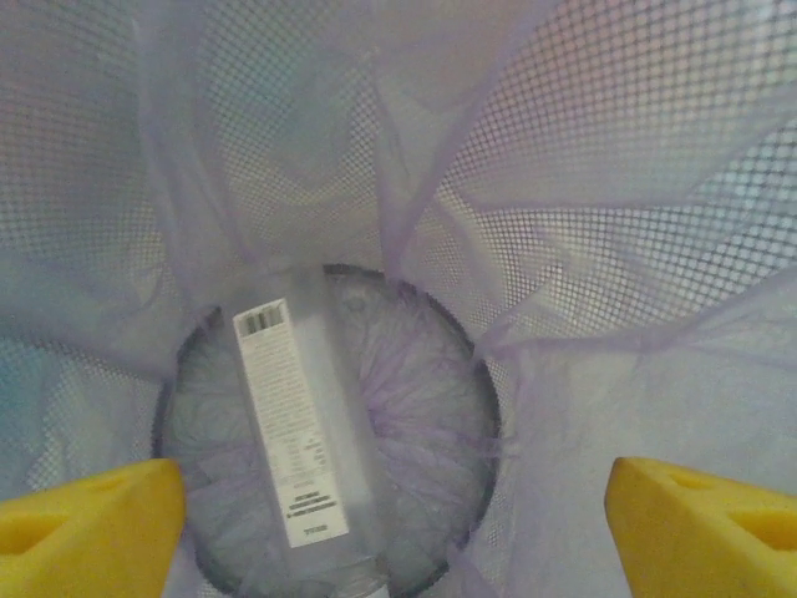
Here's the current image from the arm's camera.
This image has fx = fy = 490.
side shift to align with the labelled bottle at <305, 435> = left 45 mm
forward gap from the gripper tips along the approach axis to the labelled bottle at <305, 435> = 128 mm
